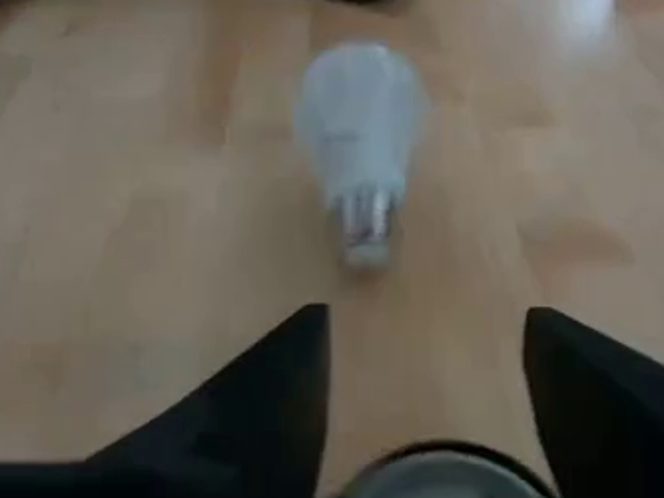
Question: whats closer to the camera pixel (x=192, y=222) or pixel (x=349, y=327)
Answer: pixel (x=349, y=327)

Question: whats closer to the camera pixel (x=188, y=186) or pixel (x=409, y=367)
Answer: pixel (x=409, y=367)

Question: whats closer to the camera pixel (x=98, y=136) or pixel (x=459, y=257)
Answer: pixel (x=459, y=257)

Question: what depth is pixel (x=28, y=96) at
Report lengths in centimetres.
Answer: 38.4

